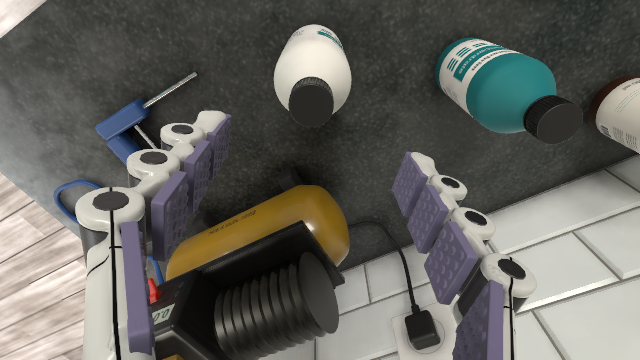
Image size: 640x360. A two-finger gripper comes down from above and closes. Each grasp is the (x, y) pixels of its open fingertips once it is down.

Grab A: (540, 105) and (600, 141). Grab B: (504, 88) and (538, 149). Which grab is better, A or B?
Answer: B

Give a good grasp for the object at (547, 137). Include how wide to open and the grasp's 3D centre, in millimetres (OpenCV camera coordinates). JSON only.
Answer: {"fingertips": [[505, 145], [583, 95]], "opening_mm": 68, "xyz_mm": [190, -50, 285]}

